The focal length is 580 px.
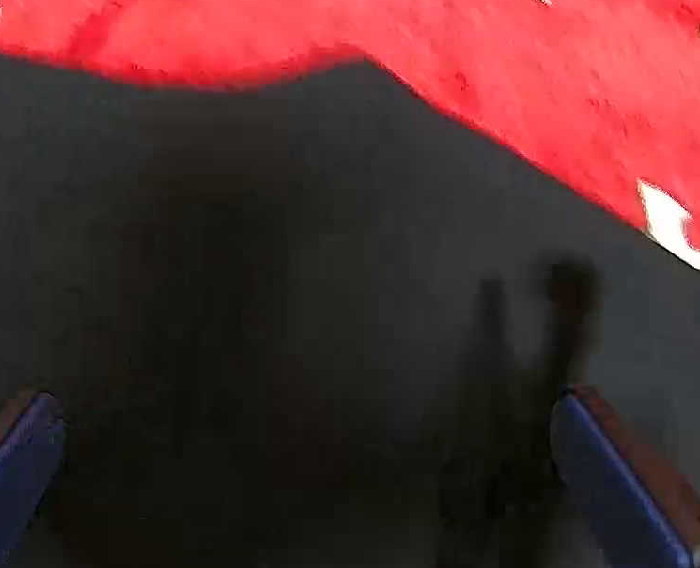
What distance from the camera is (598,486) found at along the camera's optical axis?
98 millimetres

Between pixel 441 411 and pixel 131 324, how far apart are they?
8.0 cm

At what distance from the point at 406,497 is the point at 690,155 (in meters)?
0.216

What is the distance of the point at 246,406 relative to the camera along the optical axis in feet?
0.442

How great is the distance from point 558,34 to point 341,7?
0.378 ft

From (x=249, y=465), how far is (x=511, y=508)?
6.6 cm

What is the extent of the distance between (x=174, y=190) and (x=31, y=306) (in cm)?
5.0

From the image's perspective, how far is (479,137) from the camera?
169 millimetres

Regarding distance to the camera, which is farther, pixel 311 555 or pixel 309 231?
pixel 309 231

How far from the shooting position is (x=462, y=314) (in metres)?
0.152

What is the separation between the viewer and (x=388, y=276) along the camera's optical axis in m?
0.152

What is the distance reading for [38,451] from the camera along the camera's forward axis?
100mm

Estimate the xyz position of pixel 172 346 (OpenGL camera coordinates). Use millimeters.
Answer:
(-43, -16, -136)

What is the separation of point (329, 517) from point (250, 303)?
0.184ft

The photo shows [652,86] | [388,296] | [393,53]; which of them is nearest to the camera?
[388,296]

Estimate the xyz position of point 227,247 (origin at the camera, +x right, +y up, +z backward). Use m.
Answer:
(-0.032, 0.009, -0.148)

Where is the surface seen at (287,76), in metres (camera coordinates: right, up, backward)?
(-0.019, 0.063, -0.169)

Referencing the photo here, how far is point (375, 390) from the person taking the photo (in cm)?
14.1

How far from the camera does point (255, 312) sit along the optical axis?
0.143 meters

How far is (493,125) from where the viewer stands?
0.706 ft

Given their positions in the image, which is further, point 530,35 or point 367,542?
point 530,35

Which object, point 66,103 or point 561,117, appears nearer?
point 66,103

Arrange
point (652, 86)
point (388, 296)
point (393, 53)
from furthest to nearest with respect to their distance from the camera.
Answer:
point (652, 86) > point (393, 53) > point (388, 296)
